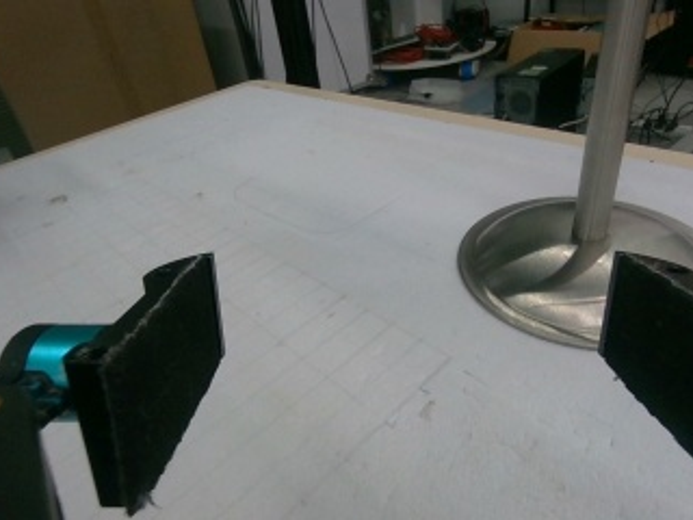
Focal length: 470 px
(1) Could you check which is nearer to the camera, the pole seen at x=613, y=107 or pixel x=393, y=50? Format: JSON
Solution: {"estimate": "pole seen at x=613, y=107"}
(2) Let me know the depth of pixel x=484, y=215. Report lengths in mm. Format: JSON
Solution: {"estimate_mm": 329}
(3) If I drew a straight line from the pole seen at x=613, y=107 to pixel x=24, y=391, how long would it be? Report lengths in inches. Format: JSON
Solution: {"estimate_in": 9.6}
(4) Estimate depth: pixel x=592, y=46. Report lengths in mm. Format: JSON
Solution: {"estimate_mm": 2150}
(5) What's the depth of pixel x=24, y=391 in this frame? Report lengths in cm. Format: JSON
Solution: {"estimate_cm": 6.0}
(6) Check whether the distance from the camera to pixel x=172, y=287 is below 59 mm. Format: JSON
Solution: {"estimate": false}
